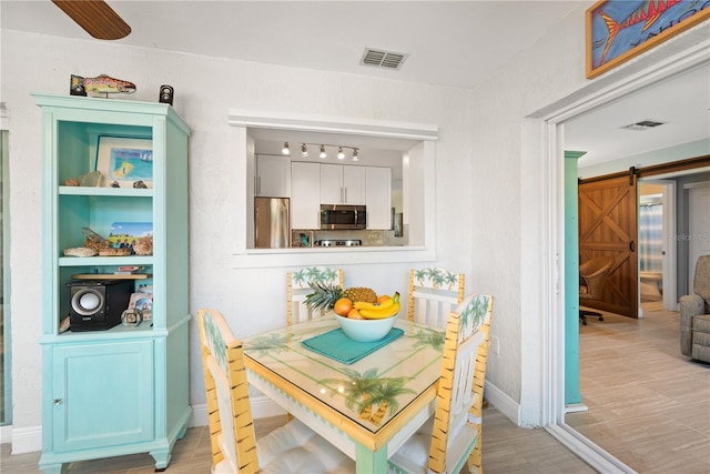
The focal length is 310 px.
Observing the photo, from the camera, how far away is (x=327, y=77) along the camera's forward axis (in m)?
2.37

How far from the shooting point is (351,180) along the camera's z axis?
500 centimetres

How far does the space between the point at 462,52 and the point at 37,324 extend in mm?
3201

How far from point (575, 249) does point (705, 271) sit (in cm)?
234

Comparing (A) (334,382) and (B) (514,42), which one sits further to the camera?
(B) (514,42)

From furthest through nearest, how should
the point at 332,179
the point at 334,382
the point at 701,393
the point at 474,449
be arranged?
the point at 332,179, the point at 701,393, the point at 474,449, the point at 334,382

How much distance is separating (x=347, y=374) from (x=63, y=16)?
2.45 m

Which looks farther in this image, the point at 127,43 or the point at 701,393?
the point at 701,393

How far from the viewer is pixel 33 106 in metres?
1.92

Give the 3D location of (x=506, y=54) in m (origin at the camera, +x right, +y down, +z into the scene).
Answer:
(1.03, -1.24, 2.13)

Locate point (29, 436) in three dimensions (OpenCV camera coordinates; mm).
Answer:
(-1954, 1198, 1884)

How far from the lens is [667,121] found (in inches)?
137

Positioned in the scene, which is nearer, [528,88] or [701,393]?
[528,88]

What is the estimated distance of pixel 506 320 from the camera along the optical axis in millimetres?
2256

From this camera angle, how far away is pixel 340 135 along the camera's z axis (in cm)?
246

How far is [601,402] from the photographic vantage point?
238cm

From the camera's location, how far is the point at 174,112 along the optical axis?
1839 mm

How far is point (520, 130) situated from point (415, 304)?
4.52 ft

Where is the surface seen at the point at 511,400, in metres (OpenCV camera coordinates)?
(1.09, 1.14, 2.19)

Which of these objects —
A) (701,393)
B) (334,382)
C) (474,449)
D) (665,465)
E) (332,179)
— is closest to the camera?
(334,382)

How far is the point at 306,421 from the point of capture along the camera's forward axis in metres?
1.03

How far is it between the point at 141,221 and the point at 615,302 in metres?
6.38

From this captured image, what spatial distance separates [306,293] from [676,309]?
242 inches
